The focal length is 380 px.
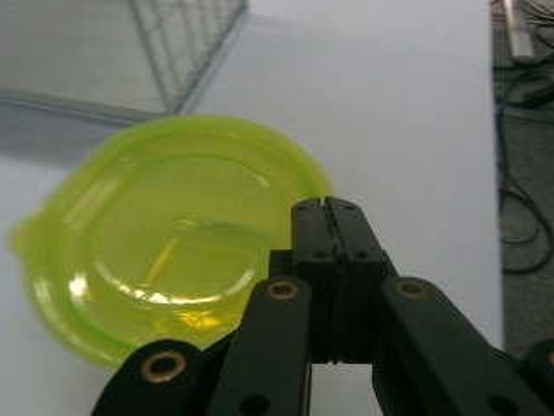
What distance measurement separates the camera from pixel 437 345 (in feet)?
0.183

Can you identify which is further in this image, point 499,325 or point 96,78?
point 96,78

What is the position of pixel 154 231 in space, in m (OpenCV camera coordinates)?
(-0.054, 0.010, 0.170)

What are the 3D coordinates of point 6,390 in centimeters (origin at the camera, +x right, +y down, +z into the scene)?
(-11.7, 7.9, 16.6)

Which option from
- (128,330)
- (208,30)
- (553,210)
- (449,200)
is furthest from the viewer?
(553,210)

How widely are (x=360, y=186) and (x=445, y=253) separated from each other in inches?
2.35

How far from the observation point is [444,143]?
0.237 meters

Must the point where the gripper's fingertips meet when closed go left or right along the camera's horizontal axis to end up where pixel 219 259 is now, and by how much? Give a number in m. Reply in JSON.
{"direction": "left", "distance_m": 0.038}

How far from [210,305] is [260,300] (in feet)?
0.275

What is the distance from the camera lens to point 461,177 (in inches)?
8.70

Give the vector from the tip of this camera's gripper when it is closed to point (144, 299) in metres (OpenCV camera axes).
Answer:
(-0.063, 0.028, 0.034)

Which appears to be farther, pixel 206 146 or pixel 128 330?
pixel 206 146

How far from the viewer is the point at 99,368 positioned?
16.9cm

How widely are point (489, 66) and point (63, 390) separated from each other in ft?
1.097

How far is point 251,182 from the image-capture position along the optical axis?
6.75 inches

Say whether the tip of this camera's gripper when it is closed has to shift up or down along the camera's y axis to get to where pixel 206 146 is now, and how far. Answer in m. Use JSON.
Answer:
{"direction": "up", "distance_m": 0.034}

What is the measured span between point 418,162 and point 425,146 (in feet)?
0.049

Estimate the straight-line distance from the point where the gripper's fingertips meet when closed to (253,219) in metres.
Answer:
0.066

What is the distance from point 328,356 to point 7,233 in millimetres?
208

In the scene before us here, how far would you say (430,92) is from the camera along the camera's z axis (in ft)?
0.866

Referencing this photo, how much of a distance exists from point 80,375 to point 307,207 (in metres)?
0.134

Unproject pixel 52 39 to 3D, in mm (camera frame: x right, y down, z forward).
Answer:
(-172, -129, 292)

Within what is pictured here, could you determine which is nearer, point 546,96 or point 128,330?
point 128,330

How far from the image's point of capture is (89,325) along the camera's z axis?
12.9cm

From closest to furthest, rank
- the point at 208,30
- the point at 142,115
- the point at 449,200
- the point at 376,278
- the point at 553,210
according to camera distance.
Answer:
the point at 376,278 < the point at 449,200 < the point at 142,115 < the point at 208,30 < the point at 553,210

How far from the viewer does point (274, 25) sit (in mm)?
318

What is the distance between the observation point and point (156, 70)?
0.859 ft
